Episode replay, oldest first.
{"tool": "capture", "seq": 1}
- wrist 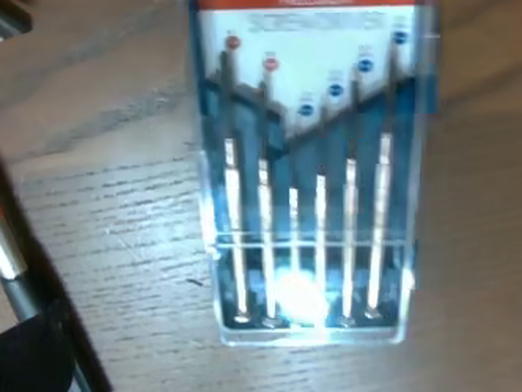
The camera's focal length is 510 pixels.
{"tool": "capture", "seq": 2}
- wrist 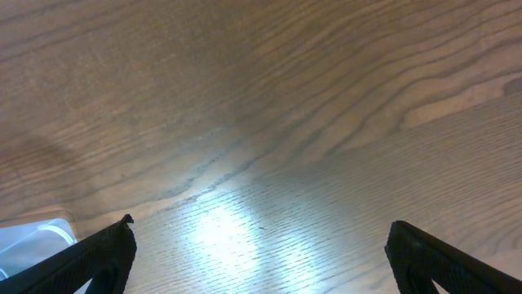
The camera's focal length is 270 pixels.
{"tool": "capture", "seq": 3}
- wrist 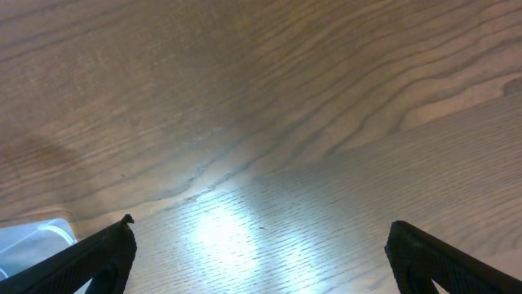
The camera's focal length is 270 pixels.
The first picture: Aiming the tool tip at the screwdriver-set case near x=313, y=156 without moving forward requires 1 millimeter to the right and 4 millimeters up.
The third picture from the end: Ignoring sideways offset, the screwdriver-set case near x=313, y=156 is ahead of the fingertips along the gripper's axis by 83 millimeters.
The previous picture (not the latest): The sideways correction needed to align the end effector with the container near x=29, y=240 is 262 millimeters to the left.
